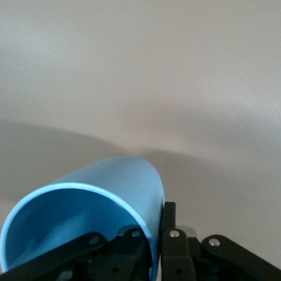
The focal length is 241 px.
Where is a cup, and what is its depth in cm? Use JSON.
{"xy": [110, 197], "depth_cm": 11.9}
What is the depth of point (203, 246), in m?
0.114
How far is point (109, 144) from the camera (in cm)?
24.6
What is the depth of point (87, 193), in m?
0.189
